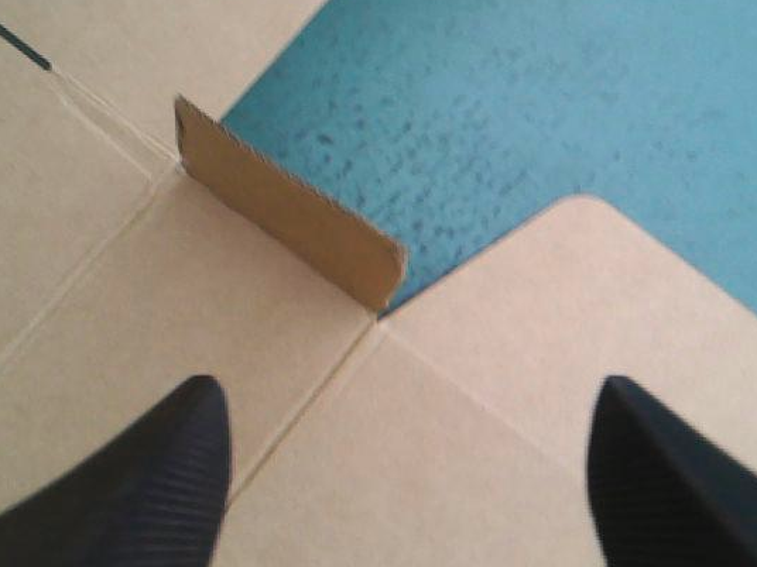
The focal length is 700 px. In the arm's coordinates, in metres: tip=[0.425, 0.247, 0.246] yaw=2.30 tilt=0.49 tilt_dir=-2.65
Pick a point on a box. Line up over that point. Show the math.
Box: at (411, 440)
Going straight down, the gripper lands at: (351, 364)
Error right in the image ≈ 0.024 m
Error up in the image ≈ -0.030 m
Image right, in the arm's axes = (cos(yaw), sin(yaw)) = (cos(2.30), sin(2.30)) = (-0.666, 0.746)
Image up, in the arm's axes = (-sin(yaw), cos(yaw)) = (-0.746, -0.666)
Move = error right × image right + error up × image up = 0.024 × (-0.666, 0.746) + (-0.030) × (-0.746, -0.666) = (0.006, 0.038) m
New position = tip + move = (0.425, 0.247) + (0.006, 0.038) = (0.431, 0.285) m
Length of the move = √(0.006² + 0.038²) = 0.038 m
Lined up before the move (within 0.02 m)? 0.038 ≥ 0.02, so no
